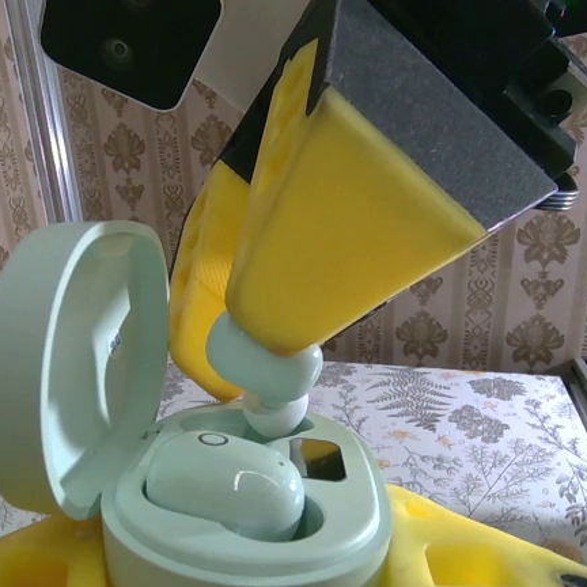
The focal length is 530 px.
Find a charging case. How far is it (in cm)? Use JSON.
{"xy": [71, 374], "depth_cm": 8.9}
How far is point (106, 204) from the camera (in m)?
0.815
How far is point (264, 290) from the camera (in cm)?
8.6
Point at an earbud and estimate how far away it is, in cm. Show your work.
Pixel: (238, 483)
Opposite edges: (153, 456), (303, 507)
Size in pixels = √((303 − 153)² + (507 − 456)²) = 158 px
Physical size ≈ 2.3 cm
Distance from the camera = focal length × physical size / size in pixels = 530 × 2.3 / 158 = 7.7 cm
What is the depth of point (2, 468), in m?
0.067
